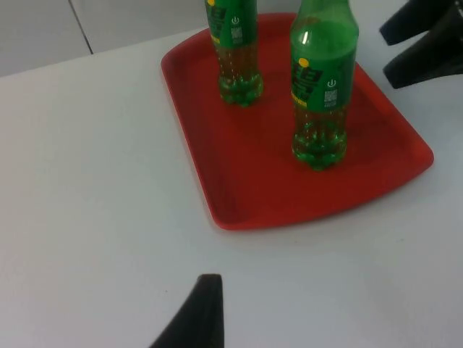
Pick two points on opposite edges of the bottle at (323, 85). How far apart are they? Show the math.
Physical span ≈ 5.7 cm
Edges: (291, 85), (351, 85)
Apparent span = 351 − 291 = 60 px
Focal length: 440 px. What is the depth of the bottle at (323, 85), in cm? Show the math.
Depth = focal length × physical span ÷ apparent span = 440 × 5.7 ÷ 60 = 41.8 cm
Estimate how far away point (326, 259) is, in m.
0.443
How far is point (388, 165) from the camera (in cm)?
50.7
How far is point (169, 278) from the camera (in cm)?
44.7
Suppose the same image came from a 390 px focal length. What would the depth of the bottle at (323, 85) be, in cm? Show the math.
Depth = focal length × physical span ÷ apparent span = 390 × 5.7 ÷ 60 = 37.0 cm
